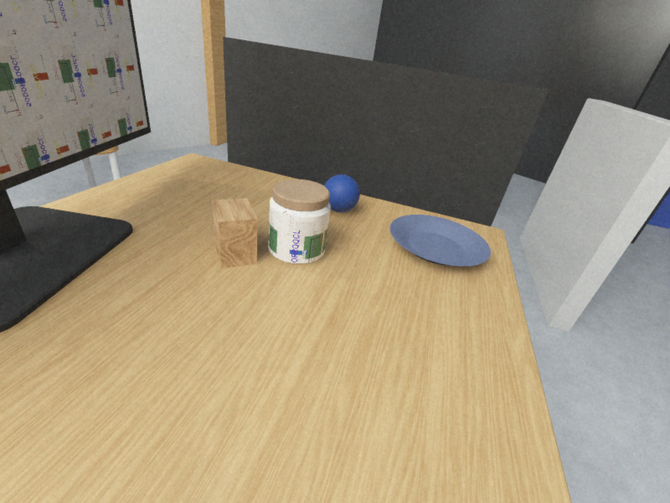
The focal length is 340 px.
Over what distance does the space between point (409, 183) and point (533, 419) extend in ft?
1.983

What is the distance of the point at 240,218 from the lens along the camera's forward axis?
0.406 m

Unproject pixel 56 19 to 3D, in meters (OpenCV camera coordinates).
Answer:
(-0.323, -0.269, 0.391)

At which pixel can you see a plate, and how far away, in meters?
(440, 241), 0.560 meters

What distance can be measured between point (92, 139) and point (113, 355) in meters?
0.334

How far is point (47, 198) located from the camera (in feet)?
5.845

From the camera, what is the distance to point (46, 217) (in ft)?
1.499

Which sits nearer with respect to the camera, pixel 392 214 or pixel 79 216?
pixel 79 216

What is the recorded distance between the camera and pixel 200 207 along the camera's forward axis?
1.836 feet

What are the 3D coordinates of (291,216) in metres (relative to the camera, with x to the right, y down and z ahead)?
(-0.054, -0.043, 0.413)

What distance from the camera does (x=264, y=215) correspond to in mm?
566

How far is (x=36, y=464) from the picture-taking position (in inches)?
8.84

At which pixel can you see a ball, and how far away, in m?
[342,193], 0.567 m

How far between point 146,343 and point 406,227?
41.1 cm

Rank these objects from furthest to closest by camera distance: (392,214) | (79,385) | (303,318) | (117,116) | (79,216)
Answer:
(392,214) → (117,116) → (79,216) → (303,318) → (79,385)

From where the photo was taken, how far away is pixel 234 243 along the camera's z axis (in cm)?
41.6

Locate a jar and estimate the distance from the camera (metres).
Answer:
(298, 220), 0.415 metres

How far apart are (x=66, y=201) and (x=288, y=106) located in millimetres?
506

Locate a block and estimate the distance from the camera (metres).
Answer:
(234, 232), 0.408 metres

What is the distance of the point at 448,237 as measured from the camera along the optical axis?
57.3 cm
